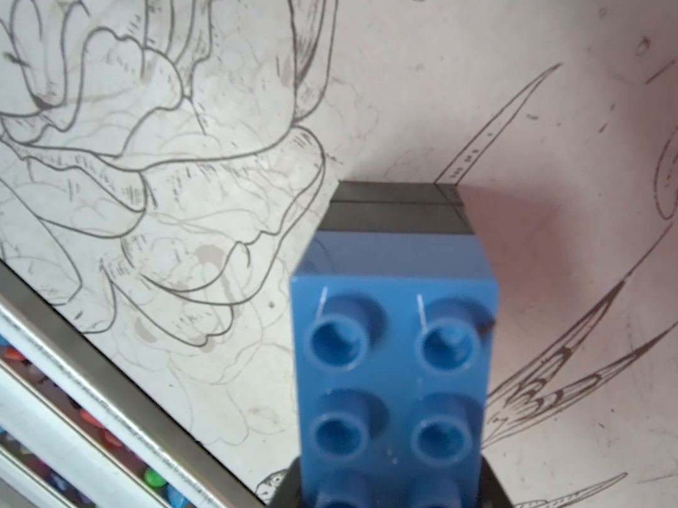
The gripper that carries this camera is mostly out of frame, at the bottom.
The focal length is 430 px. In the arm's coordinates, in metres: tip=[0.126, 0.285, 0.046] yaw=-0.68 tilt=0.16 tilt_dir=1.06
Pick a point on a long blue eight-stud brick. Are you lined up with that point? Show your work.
Long blue eight-stud brick: pixel (397, 379)
Where the gripper would land: (390, 481)
Offset right in the picture ≈ 0.001 m
Offset up in the picture ≈ 0.038 m
Picture right, in the arm's axes = (cos(yaw), sin(yaw)) = (cos(-0.68), sin(-0.68)) = (0.778, -0.629)
Picture up, in the arm's axes = (-sin(yaw), cos(yaw)) = (0.629, 0.778)
Move = offset right · picture right + offset up · picture up = 0.001 · (0.778, -0.629) + 0.038 · (0.629, 0.778) = (0.025, 0.029) m
Goal = tip + move = (0.126, 0.285) + (0.025, 0.029) = (0.151, 0.314) m
Distance to move = √(0.025² + 0.029²) = 0.038 m
Lined up (within 0.02 m)? 0.038 ≥ 0.02, so no
